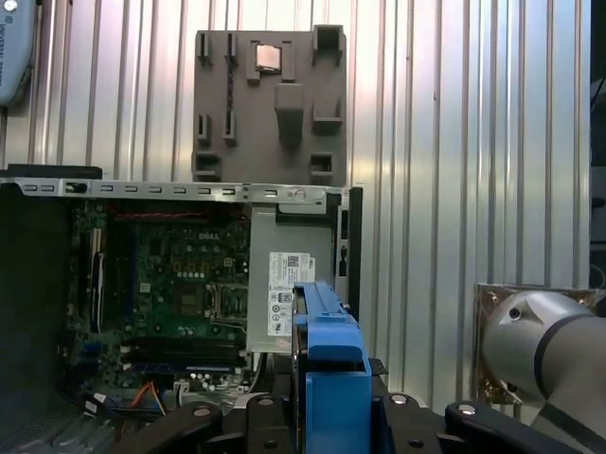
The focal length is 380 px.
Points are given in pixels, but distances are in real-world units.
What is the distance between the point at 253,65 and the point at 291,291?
32.4cm

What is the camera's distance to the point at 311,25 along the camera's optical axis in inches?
20.69

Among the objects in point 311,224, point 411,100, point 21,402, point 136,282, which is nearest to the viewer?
point 311,224

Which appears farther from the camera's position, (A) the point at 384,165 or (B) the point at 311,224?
(A) the point at 384,165

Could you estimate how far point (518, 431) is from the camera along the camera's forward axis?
101 millimetres

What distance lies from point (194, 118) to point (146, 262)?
0.668 feet

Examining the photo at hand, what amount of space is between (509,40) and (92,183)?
1.873ft

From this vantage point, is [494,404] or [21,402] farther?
[494,404]

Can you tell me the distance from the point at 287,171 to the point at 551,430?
39.7 cm

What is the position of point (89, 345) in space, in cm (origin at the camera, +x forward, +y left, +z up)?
(47.8, 27.3, -14.6)

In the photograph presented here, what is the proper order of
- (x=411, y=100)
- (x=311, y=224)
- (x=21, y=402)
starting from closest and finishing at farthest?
(x=311, y=224), (x=21, y=402), (x=411, y=100)

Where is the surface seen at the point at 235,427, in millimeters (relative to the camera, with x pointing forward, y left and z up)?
(110, 20, -58)

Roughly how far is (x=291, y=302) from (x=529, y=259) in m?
0.363

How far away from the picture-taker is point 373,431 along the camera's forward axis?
121mm

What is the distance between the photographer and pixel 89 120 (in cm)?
51.5

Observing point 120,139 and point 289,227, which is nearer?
point 289,227

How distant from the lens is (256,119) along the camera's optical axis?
50.9 centimetres

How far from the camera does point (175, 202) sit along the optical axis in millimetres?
347

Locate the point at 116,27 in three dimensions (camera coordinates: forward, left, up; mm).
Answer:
(522, 259, 288)

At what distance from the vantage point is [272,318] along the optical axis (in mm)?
349

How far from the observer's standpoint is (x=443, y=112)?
521 mm

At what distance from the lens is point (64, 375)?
47.1cm
